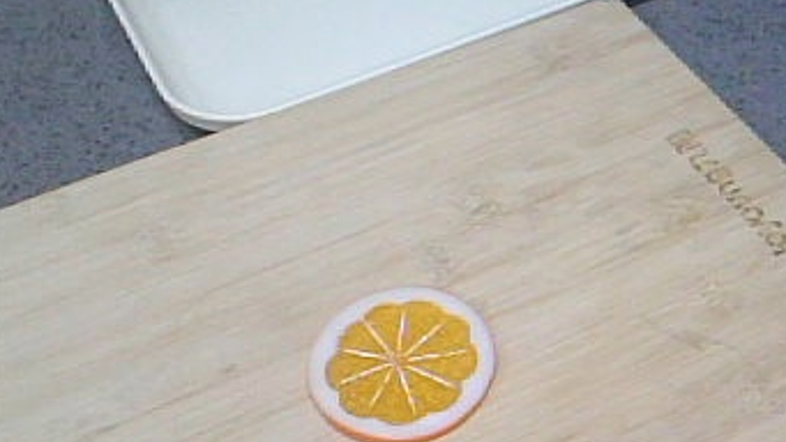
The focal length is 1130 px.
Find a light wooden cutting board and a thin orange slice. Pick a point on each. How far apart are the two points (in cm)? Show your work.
Light wooden cutting board: at (720, 374), depth ≈ 34.8 cm
Thin orange slice: at (404, 360), depth ≈ 34.9 cm
Gap across the image ≈ 9.8 cm
Depth gap = 34.9 - 34.8 = 0.1 cm
Straight-line distance = sqrt(gap across the image^2 + depth gap^2) = sqrt(9.8^2 + 0.1^2) = 9.8 cm
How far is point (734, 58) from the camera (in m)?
0.461
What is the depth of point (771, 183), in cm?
39.6
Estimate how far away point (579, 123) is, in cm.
42.2
